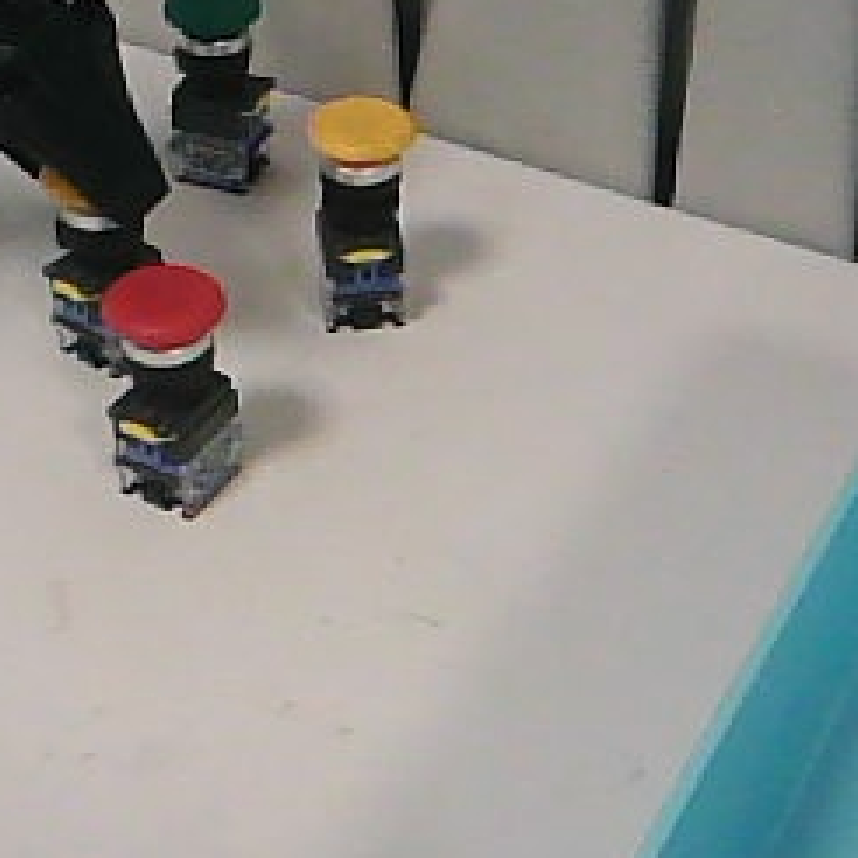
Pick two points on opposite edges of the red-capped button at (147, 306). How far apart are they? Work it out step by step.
Physical size ~ 3.8 cm
Opposite edges: (103, 306), (225, 306)
Size in pixels = 225 - 103 = 122 px
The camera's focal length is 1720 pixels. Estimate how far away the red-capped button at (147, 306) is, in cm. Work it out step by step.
Distance from the camera = focal length * physical size / size in pixels = 1720 * 3.8 / 122 = 53.6 cm
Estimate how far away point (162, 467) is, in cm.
56.4
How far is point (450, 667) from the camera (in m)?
0.534
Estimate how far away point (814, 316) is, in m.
0.655
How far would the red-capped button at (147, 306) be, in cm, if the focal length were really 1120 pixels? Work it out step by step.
Distance from the camera = focal length * physical size / size in pixels = 1120 * 3.8 / 122 = 34.9 cm
